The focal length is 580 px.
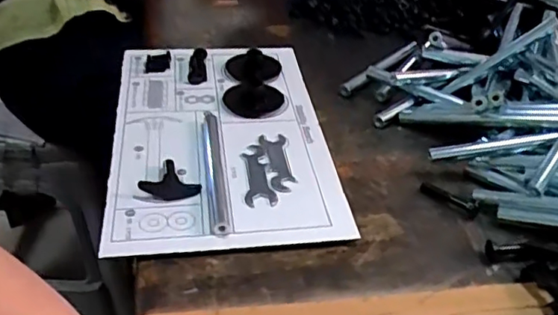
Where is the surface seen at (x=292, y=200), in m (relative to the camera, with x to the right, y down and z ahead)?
(0.013, 0.041, 0.561)

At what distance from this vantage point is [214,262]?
0.49 metres

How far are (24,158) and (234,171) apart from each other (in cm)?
60.1

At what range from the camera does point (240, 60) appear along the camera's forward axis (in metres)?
0.77

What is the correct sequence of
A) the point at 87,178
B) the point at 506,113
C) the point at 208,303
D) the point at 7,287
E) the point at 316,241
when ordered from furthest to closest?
the point at 87,178, the point at 506,113, the point at 316,241, the point at 208,303, the point at 7,287

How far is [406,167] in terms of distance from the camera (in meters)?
0.61

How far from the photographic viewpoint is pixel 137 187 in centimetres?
54.7

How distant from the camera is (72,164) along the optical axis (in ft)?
3.38

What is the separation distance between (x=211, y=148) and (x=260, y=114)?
9.3cm

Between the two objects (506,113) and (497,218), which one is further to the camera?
(506,113)

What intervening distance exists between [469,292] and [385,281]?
0.226 feet

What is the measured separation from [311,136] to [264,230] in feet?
0.57

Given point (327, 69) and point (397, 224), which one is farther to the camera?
point (327, 69)

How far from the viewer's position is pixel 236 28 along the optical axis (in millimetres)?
914

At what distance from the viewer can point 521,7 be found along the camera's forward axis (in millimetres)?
812

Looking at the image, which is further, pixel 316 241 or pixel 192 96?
pixel 192 96

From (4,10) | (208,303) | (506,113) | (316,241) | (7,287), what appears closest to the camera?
(7,287)

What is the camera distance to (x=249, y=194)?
0.56 meters

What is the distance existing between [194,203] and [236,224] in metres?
0.05

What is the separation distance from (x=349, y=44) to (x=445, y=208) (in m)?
0.39

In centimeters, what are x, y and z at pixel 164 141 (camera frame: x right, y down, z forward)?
(-12.1, -1.7, 61.6)

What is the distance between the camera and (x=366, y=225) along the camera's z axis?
0.54m

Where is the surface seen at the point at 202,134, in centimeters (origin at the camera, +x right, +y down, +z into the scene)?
(-8.3, -2.5, 63.6)
